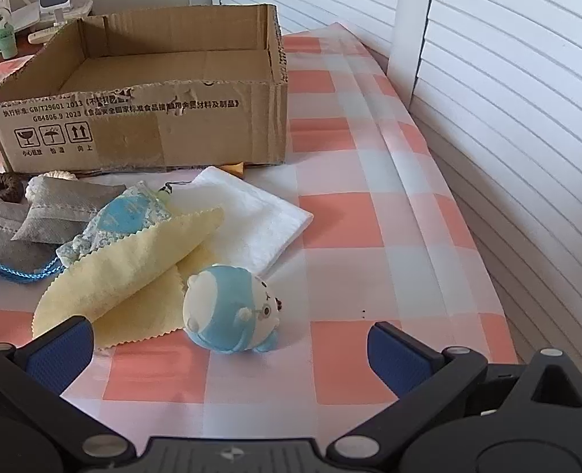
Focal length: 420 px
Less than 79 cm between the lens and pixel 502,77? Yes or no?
Yes.
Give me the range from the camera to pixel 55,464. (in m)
0.047 m.
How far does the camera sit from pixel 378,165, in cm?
35.7 cm.
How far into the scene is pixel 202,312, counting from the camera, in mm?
205 mm.
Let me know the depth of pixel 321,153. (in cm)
36.4 cm.
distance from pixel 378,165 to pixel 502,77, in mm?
169 mm.
